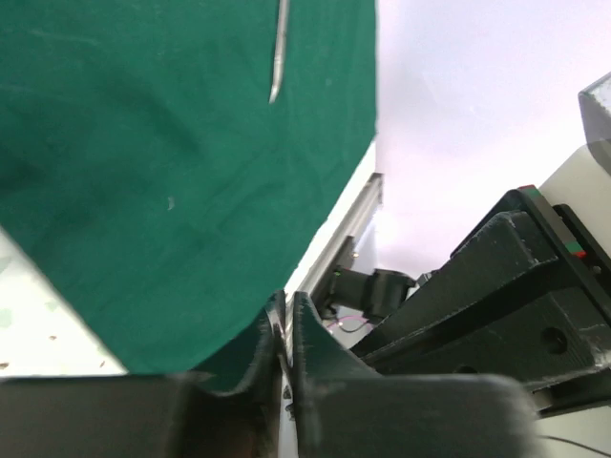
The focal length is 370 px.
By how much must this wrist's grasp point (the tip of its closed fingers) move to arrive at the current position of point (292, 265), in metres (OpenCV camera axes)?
(-0.017, 0.019, 0.337)

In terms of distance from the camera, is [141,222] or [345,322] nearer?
[141,222]

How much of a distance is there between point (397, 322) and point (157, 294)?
193 millimetres

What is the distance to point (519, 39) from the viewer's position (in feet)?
1.821

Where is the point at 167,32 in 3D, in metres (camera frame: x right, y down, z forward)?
(-0.092, -0.127, 0.234)

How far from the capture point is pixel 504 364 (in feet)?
0.390

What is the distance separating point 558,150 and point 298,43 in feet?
1.635

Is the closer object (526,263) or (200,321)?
(526,263)

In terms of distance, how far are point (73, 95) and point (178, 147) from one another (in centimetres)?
7.9

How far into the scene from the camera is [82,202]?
20.6 cm

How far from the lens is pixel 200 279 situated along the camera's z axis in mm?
317

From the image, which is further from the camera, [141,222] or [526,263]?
[141,222]

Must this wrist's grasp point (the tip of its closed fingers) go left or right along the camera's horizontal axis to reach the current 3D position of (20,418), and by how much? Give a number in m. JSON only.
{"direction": "left", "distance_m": 0.016}

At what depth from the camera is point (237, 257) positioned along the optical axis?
0.361 m

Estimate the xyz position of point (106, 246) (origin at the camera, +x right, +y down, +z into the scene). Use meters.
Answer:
(-0.126, 0.009, 0.226)

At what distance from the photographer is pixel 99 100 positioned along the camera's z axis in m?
0.203

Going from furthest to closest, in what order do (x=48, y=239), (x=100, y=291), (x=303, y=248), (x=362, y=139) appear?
(x=362, y=139)
(x=303, y=248)
(x=100, y=291)
(x=48, y=239)

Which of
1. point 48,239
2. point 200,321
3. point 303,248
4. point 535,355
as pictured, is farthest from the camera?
point 303,248

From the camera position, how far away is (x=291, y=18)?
36.1 centimetres

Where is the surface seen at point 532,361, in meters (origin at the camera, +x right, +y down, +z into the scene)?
(0.067, 0.039, 0.112)

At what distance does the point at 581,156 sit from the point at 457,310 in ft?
0.222

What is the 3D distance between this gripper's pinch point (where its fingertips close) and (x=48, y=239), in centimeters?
13.9

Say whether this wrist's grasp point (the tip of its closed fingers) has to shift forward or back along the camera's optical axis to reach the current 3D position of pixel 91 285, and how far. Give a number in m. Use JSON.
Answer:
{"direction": "forward", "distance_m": 0.074}

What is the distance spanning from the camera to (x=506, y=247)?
121 mm

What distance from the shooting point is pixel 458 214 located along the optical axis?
782 millimetres

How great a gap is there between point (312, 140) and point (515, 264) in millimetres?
368

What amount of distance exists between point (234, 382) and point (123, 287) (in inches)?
8.25
